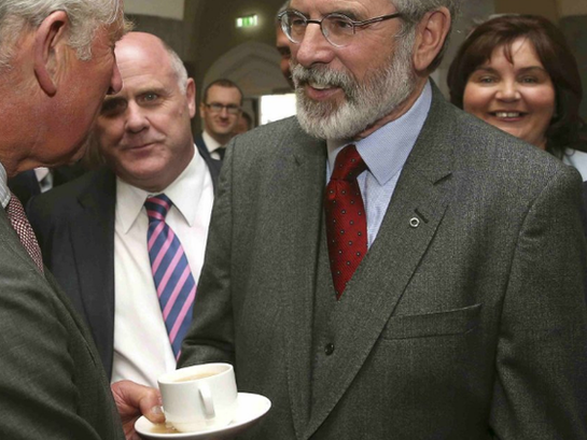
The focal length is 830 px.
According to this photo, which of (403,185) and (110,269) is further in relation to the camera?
(110,269)

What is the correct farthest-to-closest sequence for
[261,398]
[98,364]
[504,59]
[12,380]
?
[504,59]
[261,398]
[98,364]
[12,380]

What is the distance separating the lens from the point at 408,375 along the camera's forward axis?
1.49 metres

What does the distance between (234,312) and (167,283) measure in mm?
530

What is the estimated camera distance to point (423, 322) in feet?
4.90

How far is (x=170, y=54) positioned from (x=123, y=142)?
380mm

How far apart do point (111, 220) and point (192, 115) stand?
0.50 metres

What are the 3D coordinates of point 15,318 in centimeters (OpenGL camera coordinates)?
(-34, -12, -100)

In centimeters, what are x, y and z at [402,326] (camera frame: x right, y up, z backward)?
(19, -19, -150)

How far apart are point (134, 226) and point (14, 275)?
4.55 feet

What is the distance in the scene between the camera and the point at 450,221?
1.54 metres

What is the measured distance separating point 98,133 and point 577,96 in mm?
1688

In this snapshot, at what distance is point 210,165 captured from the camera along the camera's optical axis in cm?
267

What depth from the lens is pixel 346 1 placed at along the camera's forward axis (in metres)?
1.61

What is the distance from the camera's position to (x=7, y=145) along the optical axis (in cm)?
122

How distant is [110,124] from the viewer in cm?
243

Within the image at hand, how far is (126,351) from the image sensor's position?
7.14 ft

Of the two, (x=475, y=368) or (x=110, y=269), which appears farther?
(x=110, y=269)

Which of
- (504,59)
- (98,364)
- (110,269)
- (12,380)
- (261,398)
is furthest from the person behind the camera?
(504,59)

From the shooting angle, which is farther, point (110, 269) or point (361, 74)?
point (110, 269)

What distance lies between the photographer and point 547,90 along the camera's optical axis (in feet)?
9.60

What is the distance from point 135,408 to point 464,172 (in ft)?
2.74

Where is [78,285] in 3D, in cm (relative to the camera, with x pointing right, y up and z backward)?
(-58, -18, -222)
